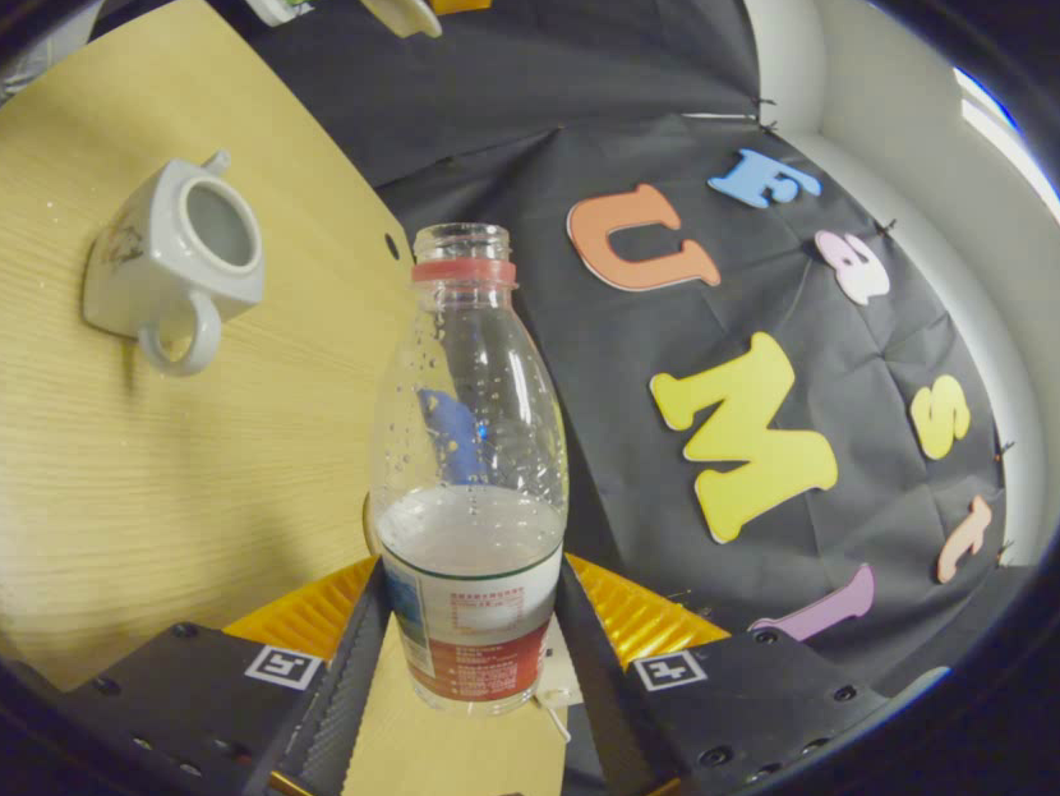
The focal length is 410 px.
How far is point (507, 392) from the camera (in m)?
0.10
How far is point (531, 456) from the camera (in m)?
0.10
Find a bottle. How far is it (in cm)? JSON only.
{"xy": [468, 478], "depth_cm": 9.9}
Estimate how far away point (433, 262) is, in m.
0.11
